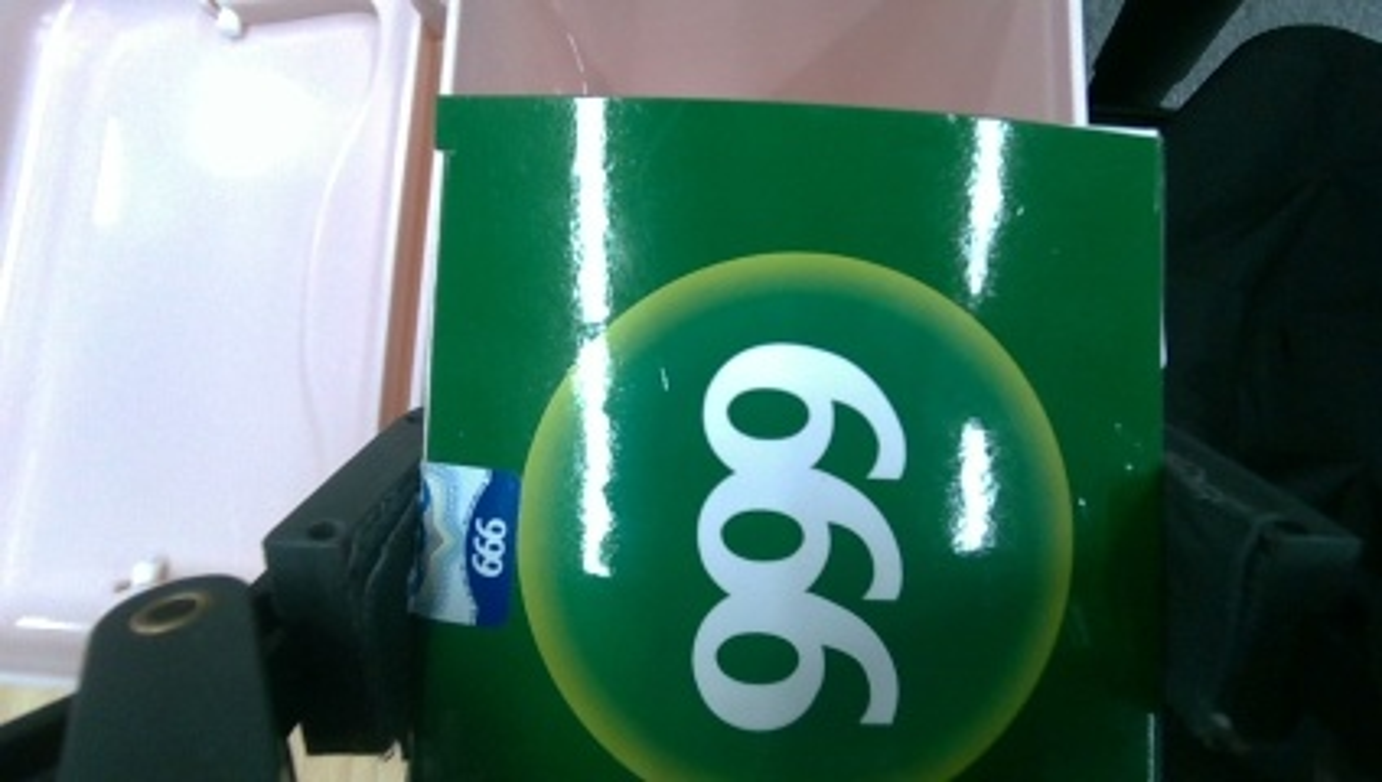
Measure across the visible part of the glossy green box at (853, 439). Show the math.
Physical size ≈ 7.6 cm
Endpoints: (430, 437), (1160, 441)
Size in the image = sqrt((1160 - 430)^2 + (441 - 437)^2) = 730 px
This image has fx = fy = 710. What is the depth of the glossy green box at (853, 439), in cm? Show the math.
Distance from the camera = focal length * physical size / size in the image = 710 * 7.6 / 730 = 7.4 cm
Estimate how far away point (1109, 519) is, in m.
0.073
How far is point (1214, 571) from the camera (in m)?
0.067
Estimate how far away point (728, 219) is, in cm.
7.3
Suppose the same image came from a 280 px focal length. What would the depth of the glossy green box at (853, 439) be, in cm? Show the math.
Distance from the camera = focal length * physical size / size in the image = 280 * 7.6 / 730 = 2.9 cm
